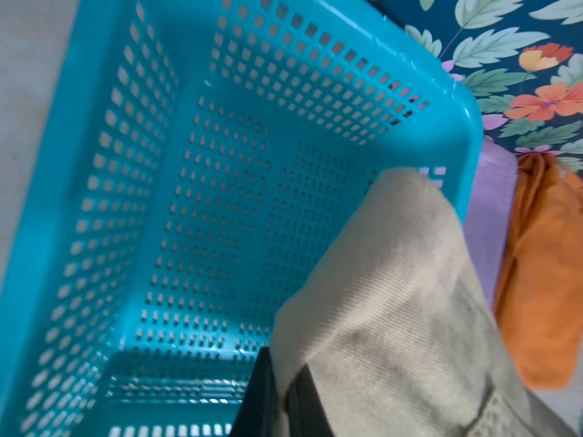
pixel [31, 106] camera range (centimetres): 17
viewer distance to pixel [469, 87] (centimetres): 30
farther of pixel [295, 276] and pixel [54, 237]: pixel [295, 276]
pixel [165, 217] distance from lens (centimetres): 21
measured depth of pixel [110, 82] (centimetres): 11
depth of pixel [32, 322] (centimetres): 10
